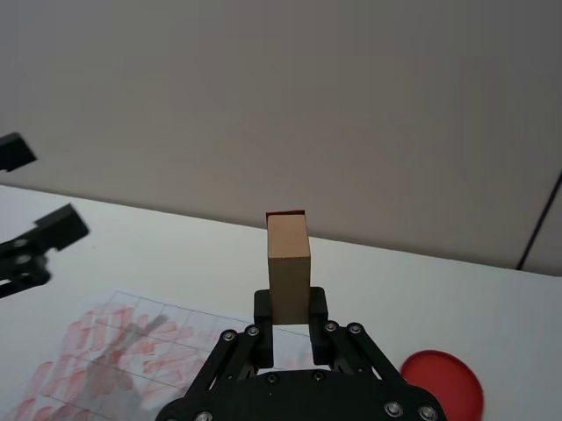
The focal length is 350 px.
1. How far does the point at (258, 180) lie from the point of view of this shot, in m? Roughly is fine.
0.45
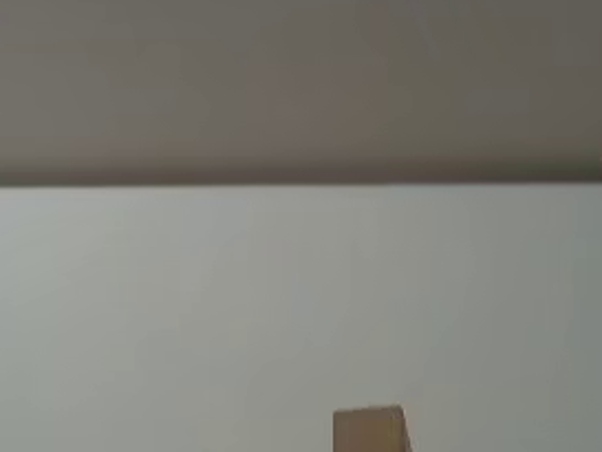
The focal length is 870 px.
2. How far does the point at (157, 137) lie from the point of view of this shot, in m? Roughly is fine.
0.36
